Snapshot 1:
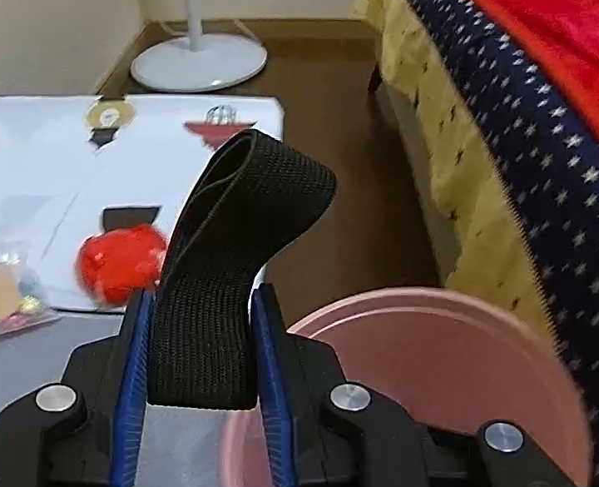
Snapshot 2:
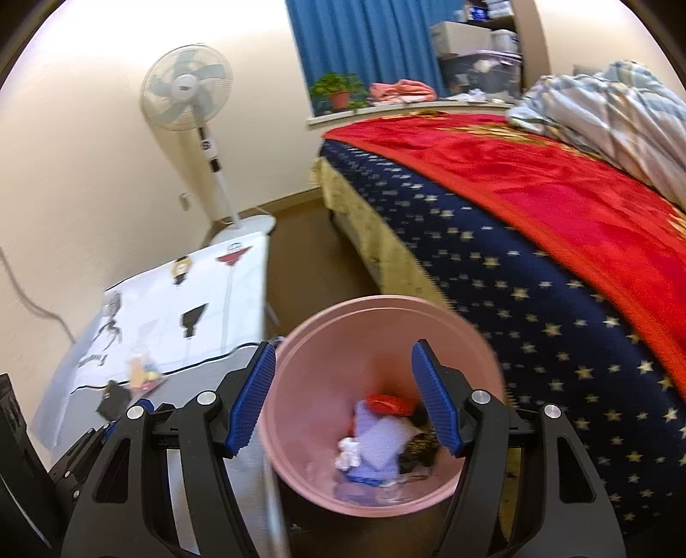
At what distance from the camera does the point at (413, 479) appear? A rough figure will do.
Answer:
around 34 cm
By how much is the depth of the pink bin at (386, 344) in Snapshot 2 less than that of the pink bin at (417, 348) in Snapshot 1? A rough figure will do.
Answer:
5 cm
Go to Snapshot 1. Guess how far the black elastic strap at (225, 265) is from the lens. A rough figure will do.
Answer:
around 11 cm
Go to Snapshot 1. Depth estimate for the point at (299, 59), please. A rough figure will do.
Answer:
around 148 cm
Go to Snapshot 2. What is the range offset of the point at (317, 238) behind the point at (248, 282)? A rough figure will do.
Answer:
around 83 cm
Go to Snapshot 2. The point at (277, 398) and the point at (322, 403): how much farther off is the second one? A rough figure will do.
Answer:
around 9 cm
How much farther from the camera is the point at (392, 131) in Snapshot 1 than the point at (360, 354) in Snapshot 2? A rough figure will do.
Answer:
86 cm
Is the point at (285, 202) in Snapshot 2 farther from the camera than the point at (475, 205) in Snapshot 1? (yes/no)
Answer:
yes
